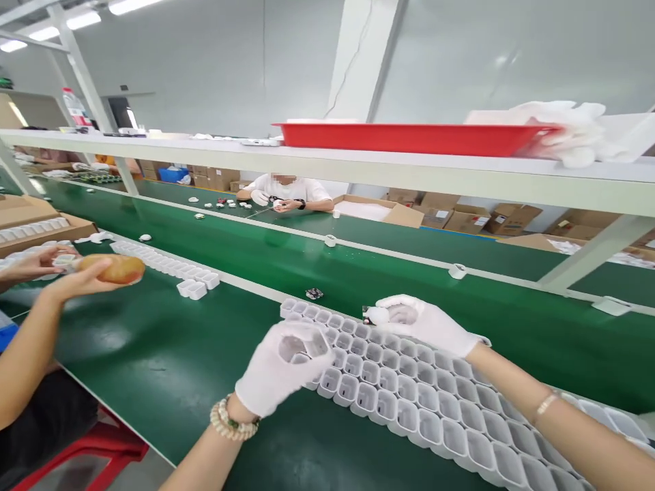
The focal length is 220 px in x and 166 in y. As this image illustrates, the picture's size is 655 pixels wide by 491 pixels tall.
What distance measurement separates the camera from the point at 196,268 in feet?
1.872

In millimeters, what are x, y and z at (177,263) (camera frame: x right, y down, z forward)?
(-443, 73, 573)

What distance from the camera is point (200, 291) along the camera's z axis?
51.0 cm

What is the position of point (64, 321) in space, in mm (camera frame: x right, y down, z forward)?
(-578, 225, 373)

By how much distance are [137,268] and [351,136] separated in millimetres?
474

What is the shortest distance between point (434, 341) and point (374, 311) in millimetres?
85

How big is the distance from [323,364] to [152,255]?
66.3 cm

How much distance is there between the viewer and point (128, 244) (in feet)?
2.071

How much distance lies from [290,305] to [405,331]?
257mm

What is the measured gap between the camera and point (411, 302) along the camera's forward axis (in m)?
0.359

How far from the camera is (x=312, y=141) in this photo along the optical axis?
1.080ft

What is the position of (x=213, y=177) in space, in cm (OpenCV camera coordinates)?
(-245.2, -195.0, 432.1)

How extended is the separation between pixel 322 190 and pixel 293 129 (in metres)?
1.014

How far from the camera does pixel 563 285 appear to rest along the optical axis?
0.798 m

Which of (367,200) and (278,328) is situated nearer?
(278,328)

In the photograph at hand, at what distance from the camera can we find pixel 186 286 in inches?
19.55

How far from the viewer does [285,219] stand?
3.815 feet

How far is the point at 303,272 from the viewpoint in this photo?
0.792m

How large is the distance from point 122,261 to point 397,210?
4.619 feet
